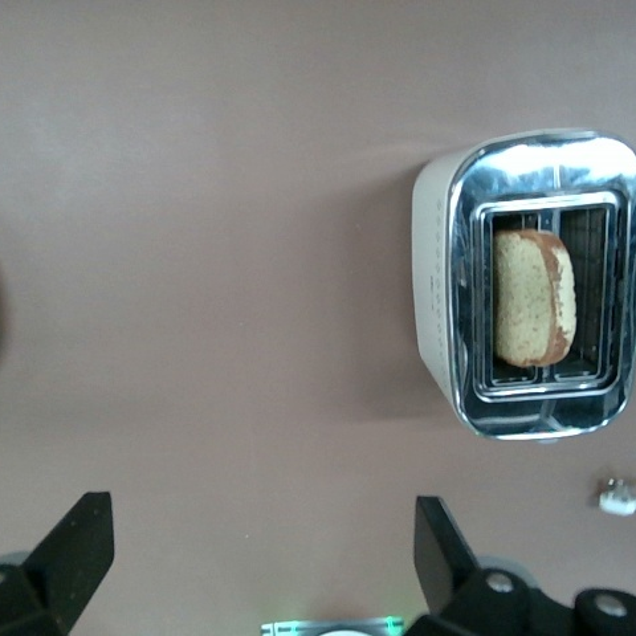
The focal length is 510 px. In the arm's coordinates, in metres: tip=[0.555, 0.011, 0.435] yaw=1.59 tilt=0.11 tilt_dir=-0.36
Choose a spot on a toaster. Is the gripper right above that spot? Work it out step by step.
Toaster: at (538, 172)
Spot straight below the gripper: (304, 290)
Gap right in the image ≈ 0.181 m
Gap up in the image ≈ 0.117 m
Image right, in the arm's axes = (cos(yaw), sin(yaw)) = (cos(1.59), sin(1.59)) = (-0.019, 1.000)
Image up, in the arm's axes = (-sin(yaw), cos(yaw)) = (-1.000, -0.019)
Move = gap right * image right + gap up * image up = 0.181 * (-0.019, 1.000) + 0.117 * (-1.000, -0.019) = (-0.120, 0.179) m
New position = tip + move = (0.555, 0.011) + (-0.120, 0.179) = (0.435, 0.190) m
Distance to move = sqrt((-0.120)^2 + 0.179^2) = 0.216 m
Lined up (within 0.02 m)? 0.216 >= 0.02, so no
